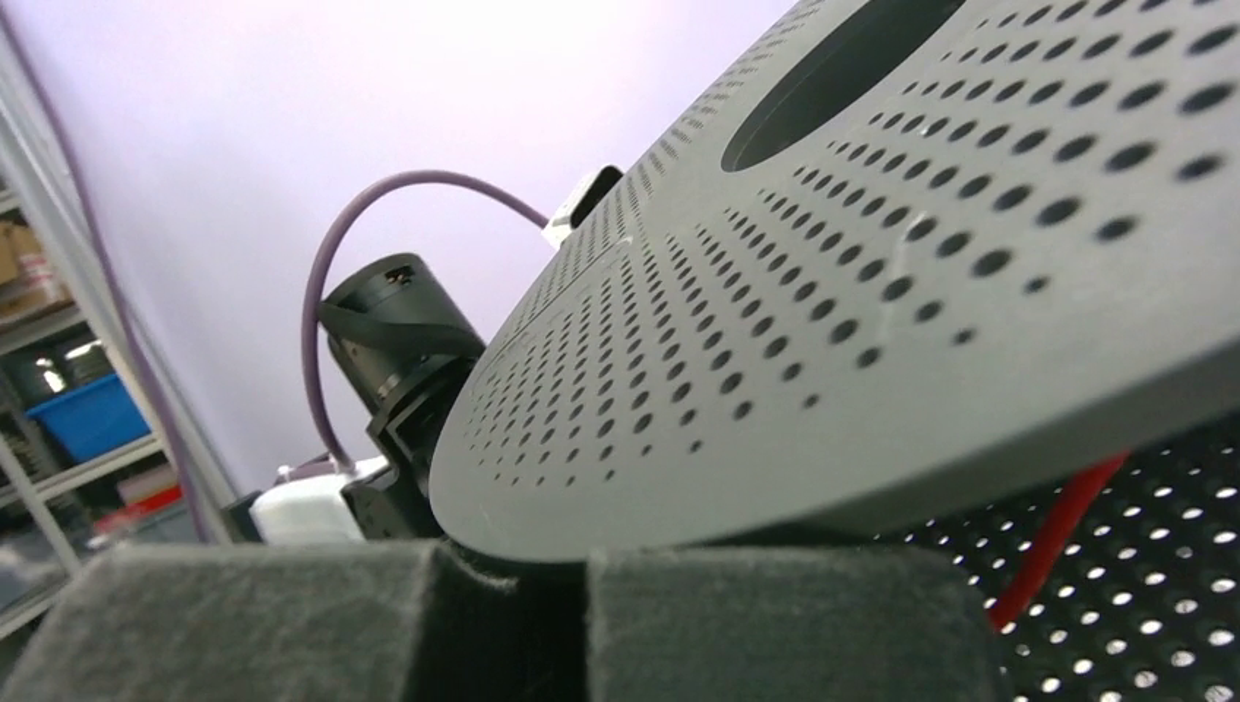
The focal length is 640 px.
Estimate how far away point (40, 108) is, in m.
0.56
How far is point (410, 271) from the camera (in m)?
0.29
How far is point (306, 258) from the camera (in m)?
0.61
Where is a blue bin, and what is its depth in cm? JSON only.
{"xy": [92, 420], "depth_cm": 183.9}
